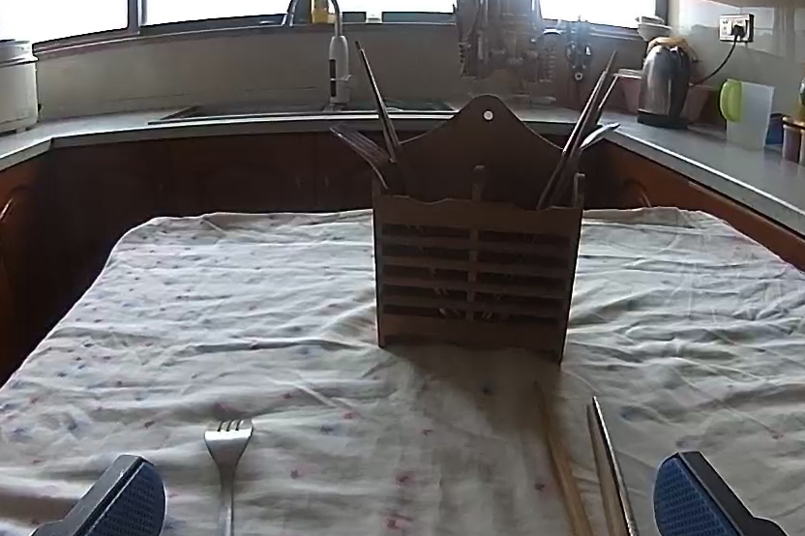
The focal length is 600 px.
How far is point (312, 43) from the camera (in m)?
1.836
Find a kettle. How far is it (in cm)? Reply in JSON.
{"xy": [666, 72], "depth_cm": 141.8}
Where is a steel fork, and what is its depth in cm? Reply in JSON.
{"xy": [225, 443], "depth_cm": 32.0}
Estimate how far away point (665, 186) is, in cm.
109.4
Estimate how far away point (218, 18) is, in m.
1.929
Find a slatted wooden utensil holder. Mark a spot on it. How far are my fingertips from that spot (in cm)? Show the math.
Where the fingertips would meet: at (401, 442), depth ≈ 13.1 cm
Slatted wooden utensil holder: at (478, 268), depth ≈ 42.1 cm
Ahead = object depth − fingertip depth = 42.1 − 13.1 = 29.0 cm
Right of the fingertips ≈ 5.4 cm
Down from the fingertips ≈ -4.7 cm
Straight-line distance = √(ahead² + right² + down²) = √(29.0² + 5.4² + (-4.7)²) = 29.9 cm
